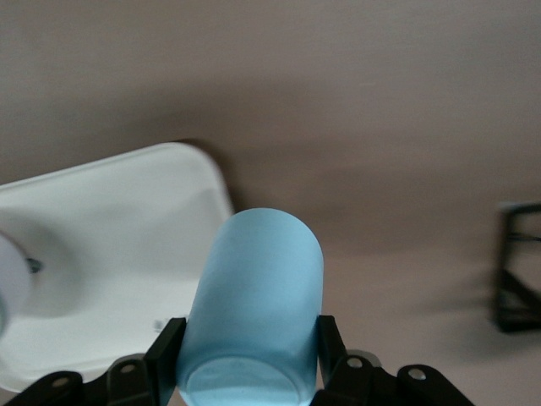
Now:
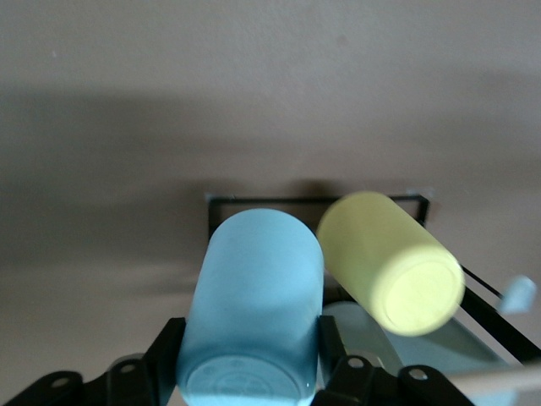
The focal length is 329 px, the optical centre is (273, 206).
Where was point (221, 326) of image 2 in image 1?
moved
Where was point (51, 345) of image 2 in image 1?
hidden
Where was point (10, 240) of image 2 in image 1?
hidden
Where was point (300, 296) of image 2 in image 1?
moved
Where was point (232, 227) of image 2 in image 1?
moved
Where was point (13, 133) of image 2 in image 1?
[323, 169]
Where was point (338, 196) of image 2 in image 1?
out of view
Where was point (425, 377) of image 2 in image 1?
on the gripper
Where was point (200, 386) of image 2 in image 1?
moved
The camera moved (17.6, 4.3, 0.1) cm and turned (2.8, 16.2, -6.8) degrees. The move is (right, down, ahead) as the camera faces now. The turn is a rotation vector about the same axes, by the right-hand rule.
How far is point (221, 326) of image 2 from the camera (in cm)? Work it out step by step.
Match in image 1: it moved, so can't triangulate
Depth by eye ≈ 12.6 cm
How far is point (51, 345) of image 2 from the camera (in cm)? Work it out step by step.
Match in image 1: hidden, so can't triangulate
Depth by eye ≈ 33.8 cm
